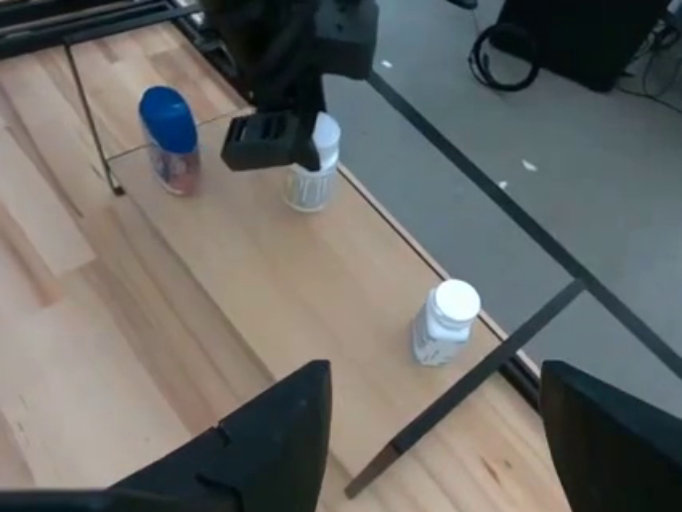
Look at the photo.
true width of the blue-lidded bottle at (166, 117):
0.042 m.
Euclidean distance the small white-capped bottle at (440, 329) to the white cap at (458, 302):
0.028 m.
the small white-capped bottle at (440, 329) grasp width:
0.046 m.
